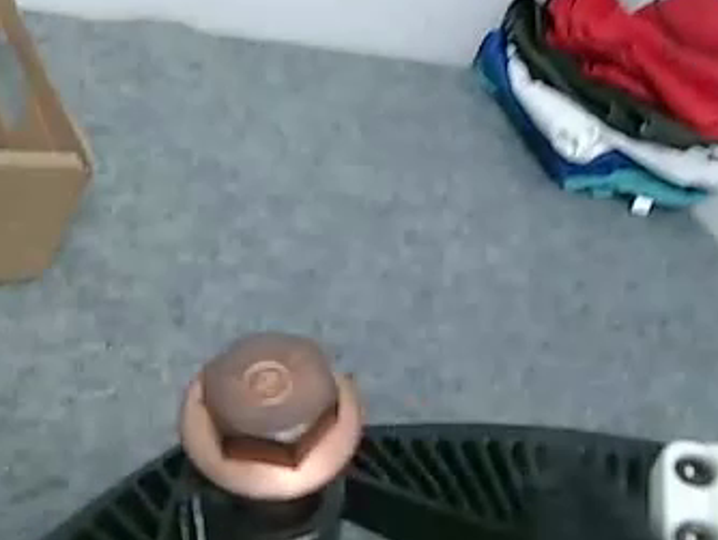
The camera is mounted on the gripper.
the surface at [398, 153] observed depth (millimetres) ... 607
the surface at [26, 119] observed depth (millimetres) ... 397
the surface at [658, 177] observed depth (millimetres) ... 700
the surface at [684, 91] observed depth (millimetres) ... 701
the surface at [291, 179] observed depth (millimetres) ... 530
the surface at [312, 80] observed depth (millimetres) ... 618
